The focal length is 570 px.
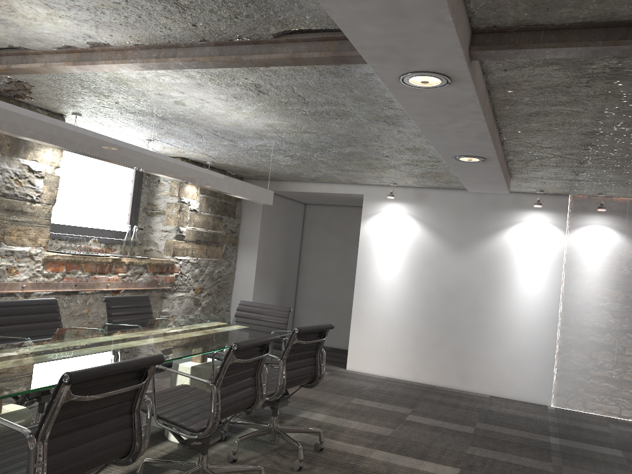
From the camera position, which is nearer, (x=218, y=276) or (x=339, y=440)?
(x=339, y=440)

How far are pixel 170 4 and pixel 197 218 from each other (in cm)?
427

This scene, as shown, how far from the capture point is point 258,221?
23.4 feet

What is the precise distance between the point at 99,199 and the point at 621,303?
481cm

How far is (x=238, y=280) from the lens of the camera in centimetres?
717

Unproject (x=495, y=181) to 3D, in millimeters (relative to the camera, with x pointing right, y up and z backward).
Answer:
(1443, 450, -4626)

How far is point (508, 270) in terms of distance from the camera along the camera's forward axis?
6037 millimetres

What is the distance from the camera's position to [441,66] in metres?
2.14

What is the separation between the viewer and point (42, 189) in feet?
14.1

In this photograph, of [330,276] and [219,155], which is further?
[330,276]

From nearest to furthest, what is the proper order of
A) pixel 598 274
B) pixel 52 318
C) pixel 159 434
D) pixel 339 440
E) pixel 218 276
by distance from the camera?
pixel 598 274
pixel 52 318
pixel 159 434
pixel 339 440
pixel 218 276

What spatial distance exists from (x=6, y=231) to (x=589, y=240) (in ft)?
12.4

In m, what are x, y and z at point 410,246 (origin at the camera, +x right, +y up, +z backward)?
(1.06, -0.10, -6.42)

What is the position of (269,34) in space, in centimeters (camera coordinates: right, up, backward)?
(-19, 83, -236)

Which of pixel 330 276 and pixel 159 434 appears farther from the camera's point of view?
pixel 330 276

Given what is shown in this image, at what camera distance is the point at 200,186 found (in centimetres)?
362

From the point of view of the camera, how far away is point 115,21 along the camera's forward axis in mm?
2378

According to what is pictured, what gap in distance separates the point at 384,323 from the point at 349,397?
137cm

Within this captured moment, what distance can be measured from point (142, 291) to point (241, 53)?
3.57 m

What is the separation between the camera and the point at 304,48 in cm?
237

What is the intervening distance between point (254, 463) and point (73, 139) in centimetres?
210

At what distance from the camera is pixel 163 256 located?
5977 millimetres

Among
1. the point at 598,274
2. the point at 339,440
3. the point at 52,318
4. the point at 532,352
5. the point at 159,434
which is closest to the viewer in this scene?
the point at 598,274
